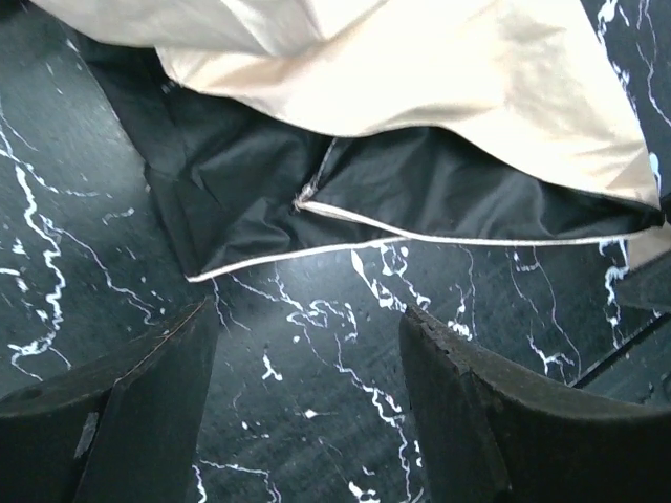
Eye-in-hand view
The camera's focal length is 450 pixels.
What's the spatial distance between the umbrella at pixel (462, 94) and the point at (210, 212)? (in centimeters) 11.7 centimeters
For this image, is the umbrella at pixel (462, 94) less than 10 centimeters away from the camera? No
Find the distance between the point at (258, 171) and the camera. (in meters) 0.206 meters
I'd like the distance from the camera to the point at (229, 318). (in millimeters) 212 millimeters
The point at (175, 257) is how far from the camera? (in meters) 0.199 meters
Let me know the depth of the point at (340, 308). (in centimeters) 23.2 centimeters
